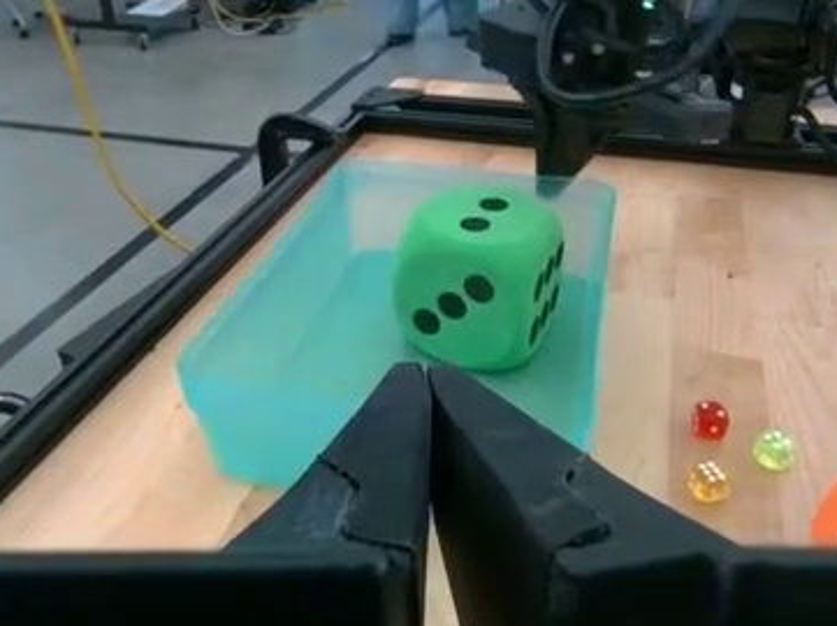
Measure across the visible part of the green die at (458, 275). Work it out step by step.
True span ≈ 9.0 cm
Edge pixels: (398, 268), (557, 288)
Span in the image = √((557 - 398)² + (288 - 268)²) = 160 px
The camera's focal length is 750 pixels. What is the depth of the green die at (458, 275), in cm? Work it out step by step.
Depth = focal length × true span / span in the image = 750 × 9.0 / 160 = 42.2 cm
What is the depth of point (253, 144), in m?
2.890
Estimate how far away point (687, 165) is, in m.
0.648
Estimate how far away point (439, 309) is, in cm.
41.6
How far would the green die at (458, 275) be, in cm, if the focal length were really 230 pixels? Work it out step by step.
Depth = focal length × true span / span in the image = 230 × 9.0 / 160 = 12.9 cm
